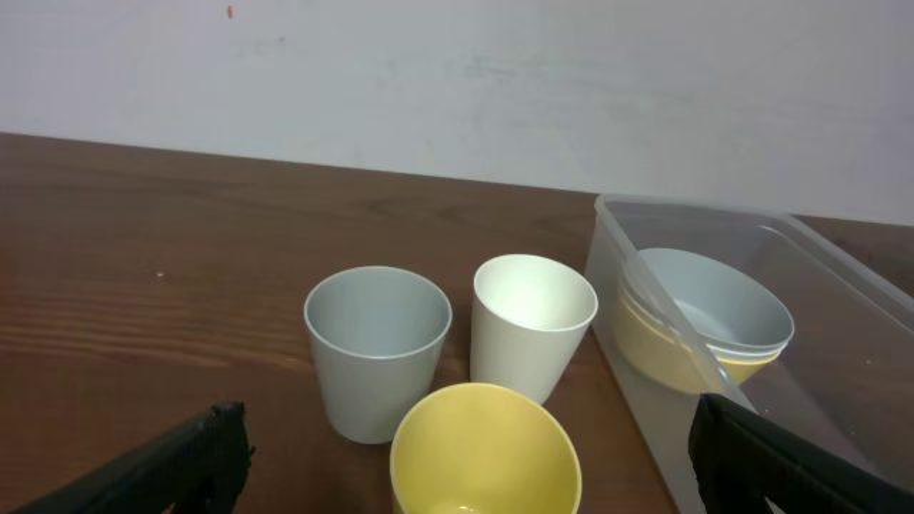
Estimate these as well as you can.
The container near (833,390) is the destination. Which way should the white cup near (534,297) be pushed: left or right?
right
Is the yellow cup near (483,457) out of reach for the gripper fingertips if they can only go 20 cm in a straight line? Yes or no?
no
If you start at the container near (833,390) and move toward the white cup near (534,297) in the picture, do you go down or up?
up
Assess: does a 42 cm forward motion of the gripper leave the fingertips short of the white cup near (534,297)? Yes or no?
no
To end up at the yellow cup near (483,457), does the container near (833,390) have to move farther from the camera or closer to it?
closer
